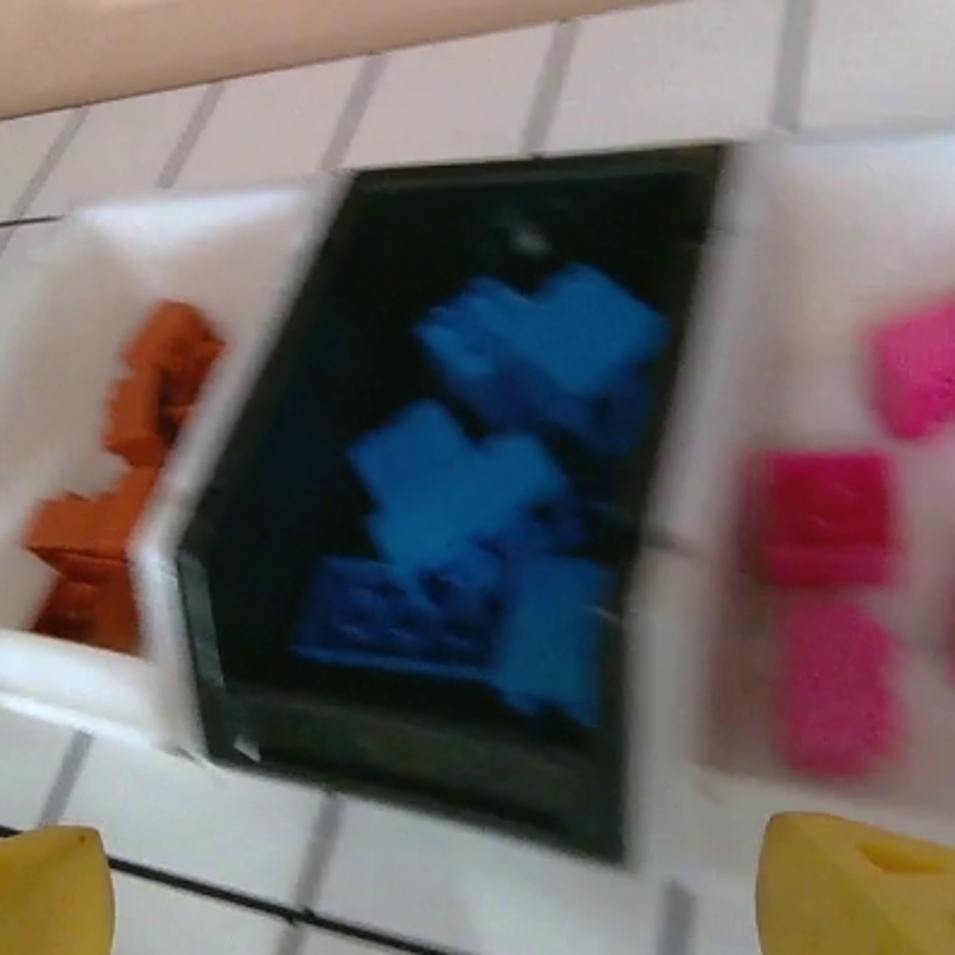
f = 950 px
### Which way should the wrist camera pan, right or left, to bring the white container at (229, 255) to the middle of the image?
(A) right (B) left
(B) left

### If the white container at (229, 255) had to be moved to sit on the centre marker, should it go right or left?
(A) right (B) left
(A) right

